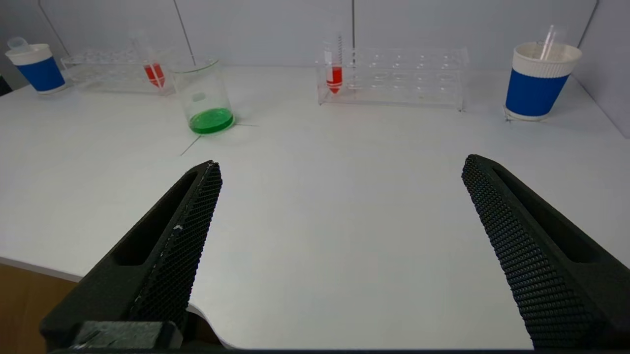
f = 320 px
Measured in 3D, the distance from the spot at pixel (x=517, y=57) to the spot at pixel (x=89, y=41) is 38 inches.
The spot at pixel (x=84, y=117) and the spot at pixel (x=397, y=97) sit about 23 inches from each other.
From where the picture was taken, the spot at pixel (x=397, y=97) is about 21 inches away.
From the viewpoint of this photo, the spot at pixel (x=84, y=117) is 24 inches away.
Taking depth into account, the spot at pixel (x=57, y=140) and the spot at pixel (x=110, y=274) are 24 inches apart.
